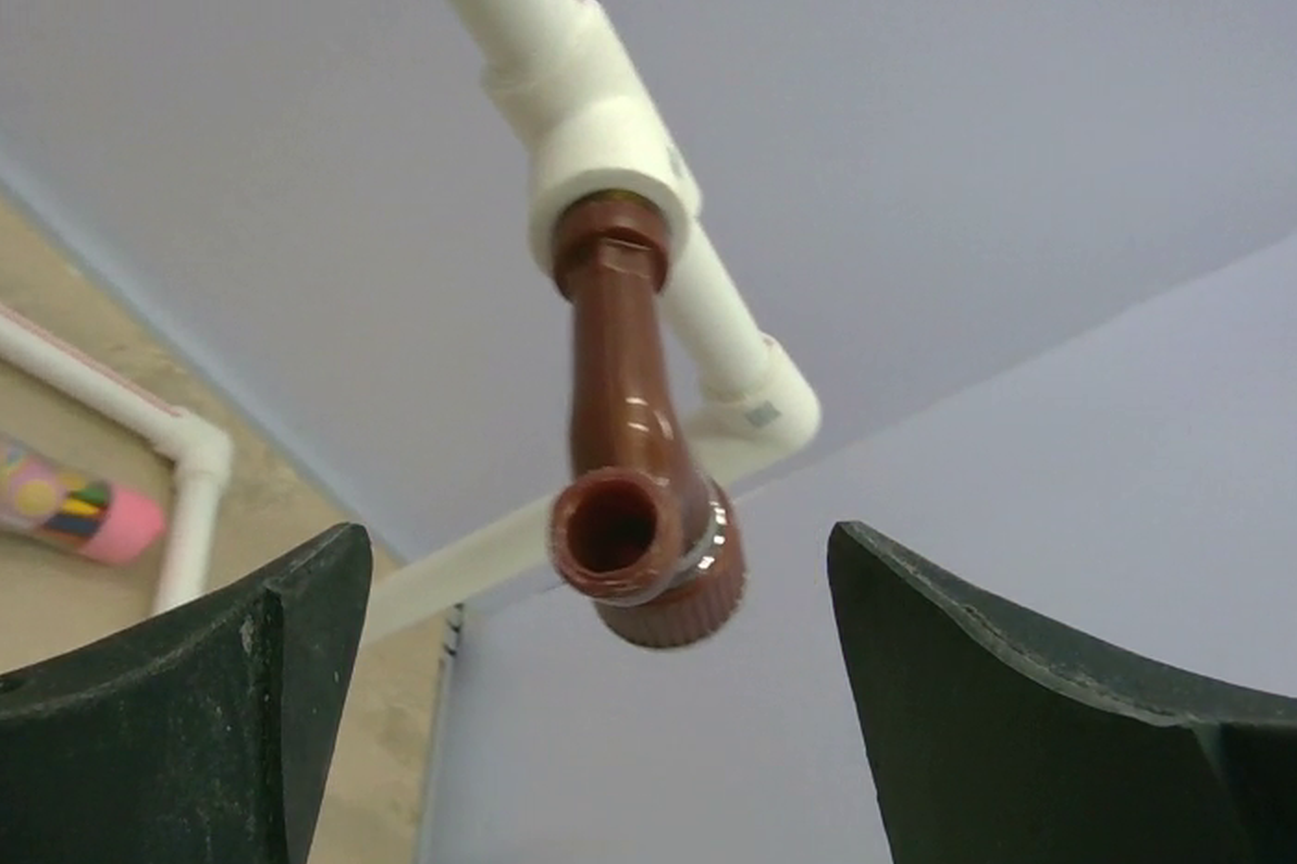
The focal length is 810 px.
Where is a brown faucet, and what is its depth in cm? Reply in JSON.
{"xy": [642, 531], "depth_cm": 12.3}
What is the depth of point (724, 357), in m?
0.268
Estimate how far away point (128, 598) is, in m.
0.456
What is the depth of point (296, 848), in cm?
11.4
